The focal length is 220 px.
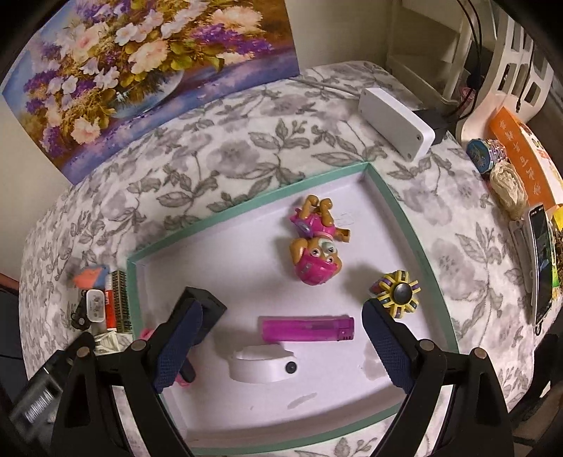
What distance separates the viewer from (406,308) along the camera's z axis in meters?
0.142

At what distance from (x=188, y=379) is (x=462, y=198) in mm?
379

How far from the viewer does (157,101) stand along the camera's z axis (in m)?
0.288

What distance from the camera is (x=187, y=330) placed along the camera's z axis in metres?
0.090

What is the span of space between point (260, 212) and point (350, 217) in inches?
3.65

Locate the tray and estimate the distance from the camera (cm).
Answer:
(246, 210), 21.2 cm

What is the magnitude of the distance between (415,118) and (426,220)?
0.127 metres

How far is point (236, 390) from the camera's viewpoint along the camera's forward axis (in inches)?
6.74

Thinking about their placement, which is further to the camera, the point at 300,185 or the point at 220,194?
the point at 220,194

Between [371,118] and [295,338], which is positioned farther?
[371,118]

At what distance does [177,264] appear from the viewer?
8.79 inches

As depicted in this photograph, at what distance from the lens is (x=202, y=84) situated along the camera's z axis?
29.1 cm

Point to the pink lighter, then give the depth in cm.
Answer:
(306, 328), 17.4 cm

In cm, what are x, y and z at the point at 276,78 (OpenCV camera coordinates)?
(-0.8, -30.0, 31.3)

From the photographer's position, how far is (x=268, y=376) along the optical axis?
13.4 centimetres

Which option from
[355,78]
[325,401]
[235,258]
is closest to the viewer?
[325,401]

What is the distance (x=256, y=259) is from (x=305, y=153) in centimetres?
14.3

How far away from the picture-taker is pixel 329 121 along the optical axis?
261 mm

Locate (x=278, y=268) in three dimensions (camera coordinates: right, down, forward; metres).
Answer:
(-0.002, 0.026, 0.206)
